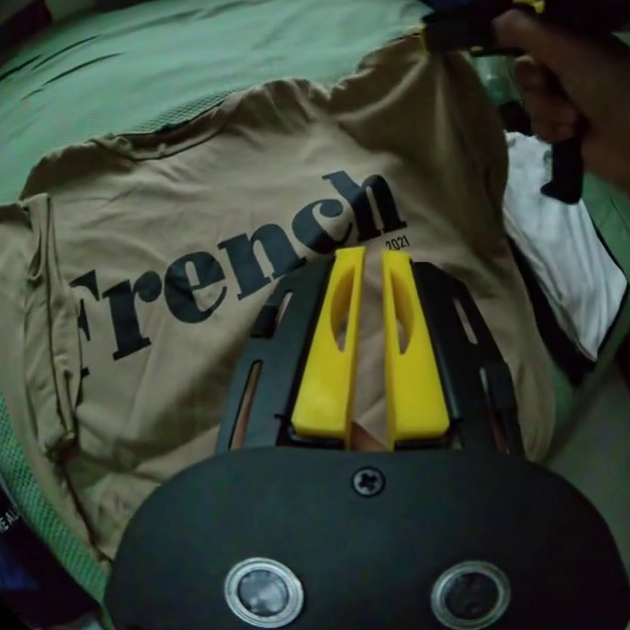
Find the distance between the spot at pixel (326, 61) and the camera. about 51.2 cm
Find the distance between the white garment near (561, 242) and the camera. about 36.3 cm
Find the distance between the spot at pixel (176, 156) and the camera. about 37.8 cm
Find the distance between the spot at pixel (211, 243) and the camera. about 35.5 cm
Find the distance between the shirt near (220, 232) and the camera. about 36.1 cm
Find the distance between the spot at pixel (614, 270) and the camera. about 39.8 cm
